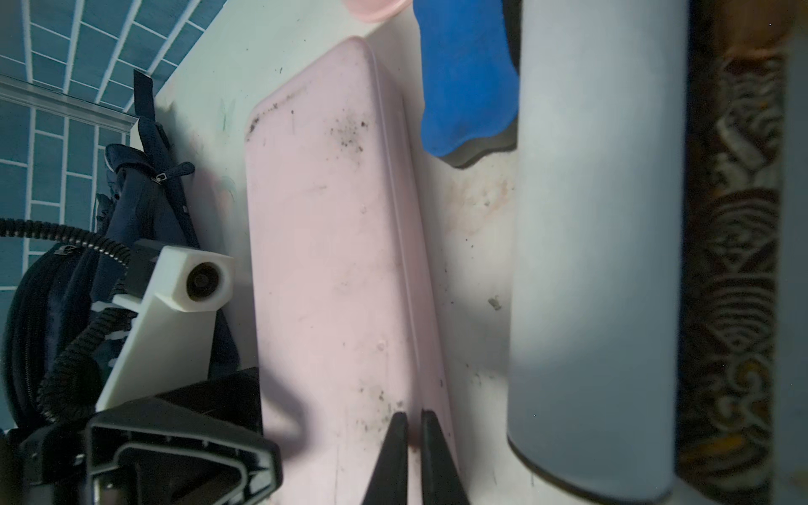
Operator: how far sideways is the pink case at pixel (x=332, y=263) from the tool tip
A: right: 31mm
B: left: 31mm
Robot: B
Operator: Report the distance the pink case at pixel (x=332, y=263) lies ahead of the fingertips along the gripper's heading.
A: 22mm
B: 44mm
C: 62mm
D: 31mm
Robot: B
Operator: What up/down adjustment of the end effector, in its own frame, centers it on the pink case at pixel (x=332, y=263)?
A: down: 35mm
B: up: 35mm
Robot: B
